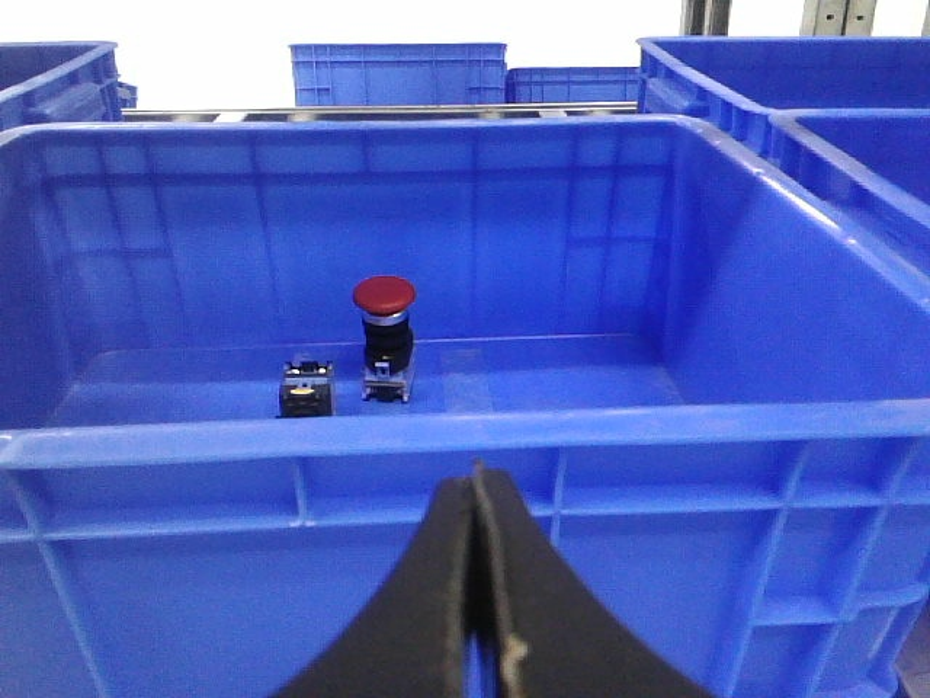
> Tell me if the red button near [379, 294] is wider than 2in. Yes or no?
No
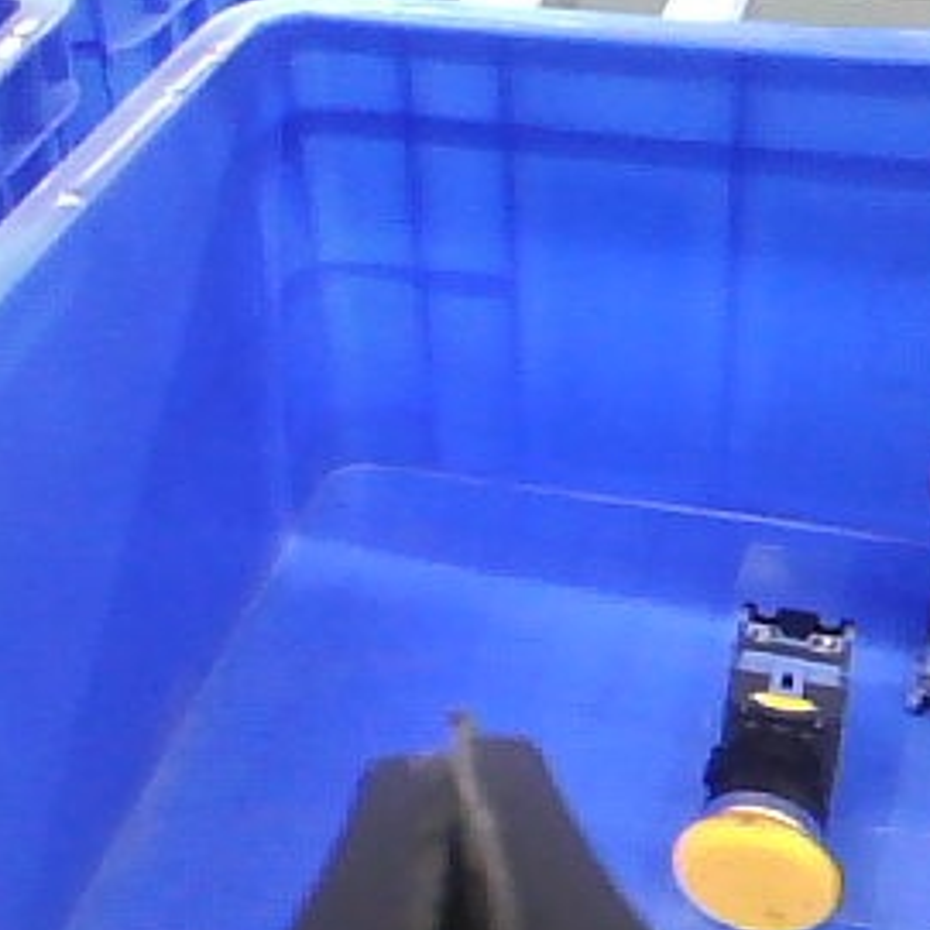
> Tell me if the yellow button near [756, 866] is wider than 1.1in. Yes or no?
Yes
